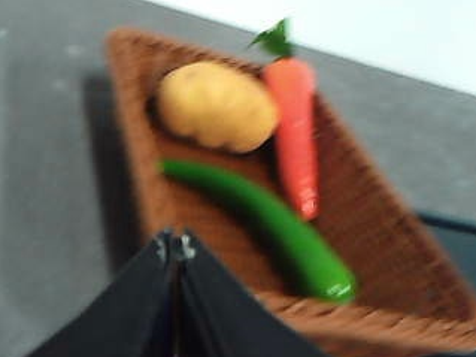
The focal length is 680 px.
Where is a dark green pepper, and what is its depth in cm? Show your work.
Pixel: (261, 221)
Endpoints: (194, 161), (352, 299)
Size in pixels = sqrt((352 - 194)**2 + (299 - 161)**2) = 210 px
Physical size ~ 13.7 cm
Depth = focal length * physical size / size in pixels = 680 * 13.7 / 210 = 44.4 cm
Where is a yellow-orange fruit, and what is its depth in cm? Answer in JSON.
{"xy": [217, 105], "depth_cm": 49.0}
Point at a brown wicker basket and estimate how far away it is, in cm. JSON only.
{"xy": [403, 272], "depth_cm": 41.6}
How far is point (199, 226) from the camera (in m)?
0.433
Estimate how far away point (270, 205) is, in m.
0.436
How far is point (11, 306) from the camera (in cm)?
33.3
